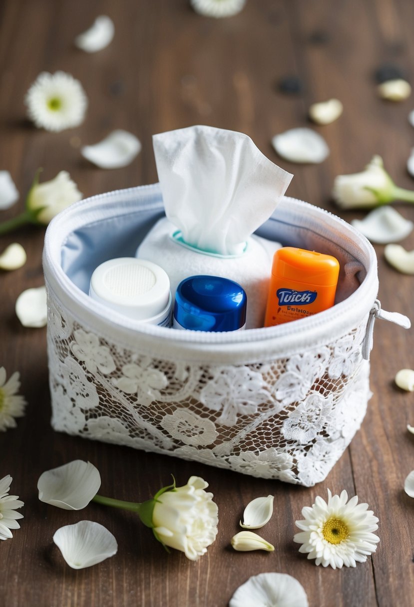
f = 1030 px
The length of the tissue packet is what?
Approx. 4.9 in
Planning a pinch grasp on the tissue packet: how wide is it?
Approx. 3.4 in
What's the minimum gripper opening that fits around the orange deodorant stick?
Approx. 1.6 in
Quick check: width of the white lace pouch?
Approx. 7.3 in
